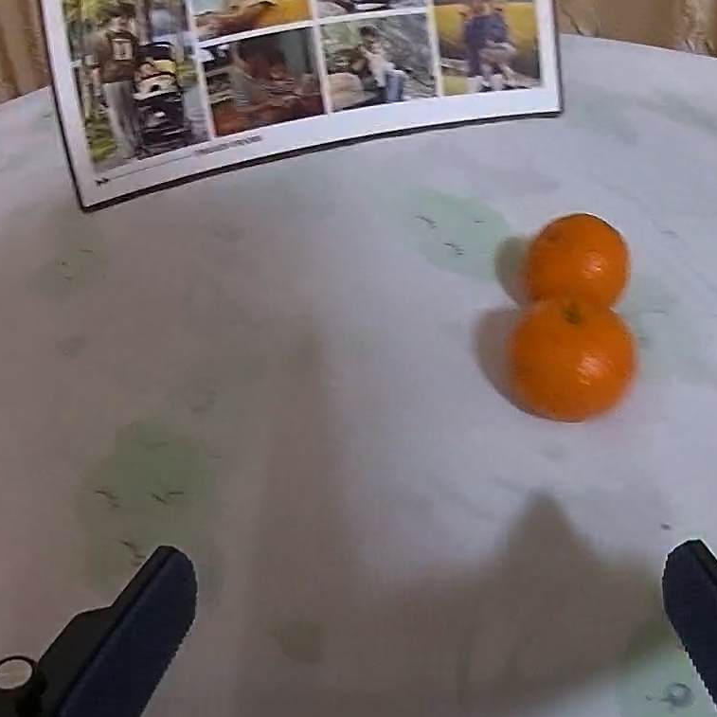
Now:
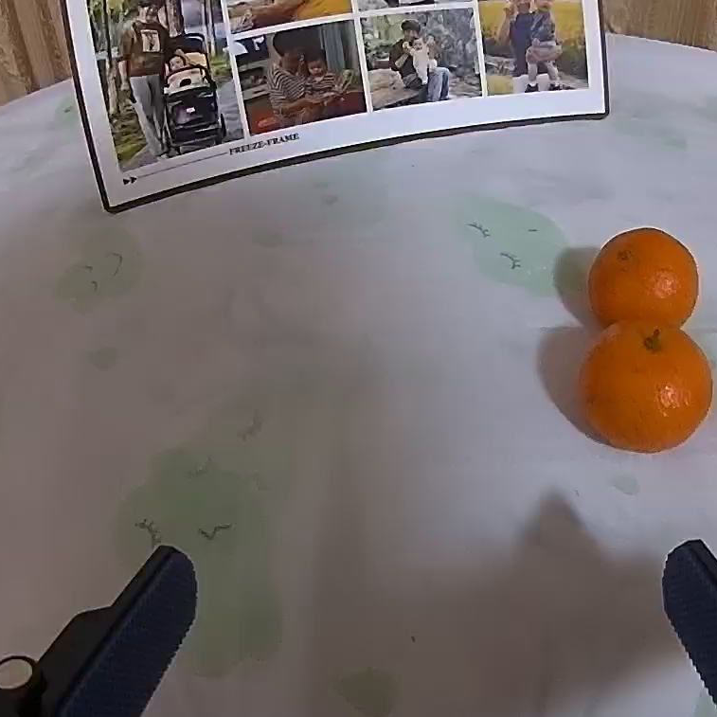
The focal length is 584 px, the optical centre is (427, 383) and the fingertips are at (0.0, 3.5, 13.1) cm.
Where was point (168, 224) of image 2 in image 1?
[137, 221]
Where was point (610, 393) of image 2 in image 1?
[535, 366]
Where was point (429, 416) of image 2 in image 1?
[369, 391]
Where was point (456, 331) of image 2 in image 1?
[397, 314]
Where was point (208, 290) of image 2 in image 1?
[172, 281]
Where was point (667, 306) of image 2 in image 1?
[595, 285]
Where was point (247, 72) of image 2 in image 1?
[213, 77]
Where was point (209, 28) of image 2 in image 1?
[177, 37]
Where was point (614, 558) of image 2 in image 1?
[537, 522]
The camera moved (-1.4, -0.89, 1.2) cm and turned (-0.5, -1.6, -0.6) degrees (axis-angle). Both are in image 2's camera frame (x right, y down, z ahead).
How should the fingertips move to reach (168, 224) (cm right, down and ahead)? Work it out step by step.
Same point in image 1: (137, 221)
Lens distortion: too large to triangulate
Estimated depth: about 25.1 cm
Right of the camera: about -12.3 cm
Down from the camera: about -7.6 cm
Offset = (right, down, depth) - fingertips = (-12.3, -7.6, 25.1) - (0.0, 3.5, 13.1) = (-12.3, -11.1, 12.0) cm
Between the fingers? no
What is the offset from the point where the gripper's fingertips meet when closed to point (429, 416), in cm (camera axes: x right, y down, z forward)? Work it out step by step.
Same point in image 1: (369, 391)
Lens distortion: small
Corrected for the turn = (369, 391) rotated by (0.5, 1.6, 0.6) degrees = (385, 385)
Disparity in x = 385 - 429 = -44 px
Pixels from centre = 385 - 427 = -42 px
Depth = (focal length * move right - pixels from centre * move ahead) / disparity = (584 * (-1.4) - (-42) * 1.2) / (-44) = (-817.6 - (-50.4)) / (-44) = -767.2 / (-44) = 17.4 cm
Right of the camera = (x - centre x) * depth / focal length = (429 - 427) * 17.4 / 584 = 0.1 cm
Down from the camera = (y - centre y) * depth / focal length = (416 - 383) * 17.4 / 584 = 1.0 cm
Offset = (right, down, depth) - fingertips = (0.1, 1.0, 17.4) - (0.0, 3.5, 13.1) = (0.1, -2.5, 4.3) cm
Between the fingers? no
